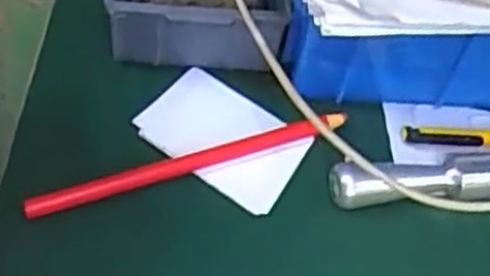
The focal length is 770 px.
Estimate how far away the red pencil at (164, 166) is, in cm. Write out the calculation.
Edge pixels: (24, 211), (346, 119)
Actual size across the line of sight: about 16.9 cm
Apparent size = sqrt((346 - 24)^2 + (211 - 119)^2) = 335 px
Distance = focal length * actual size / apparent size = 770 * 16.9 / 335 = 38.8 cm
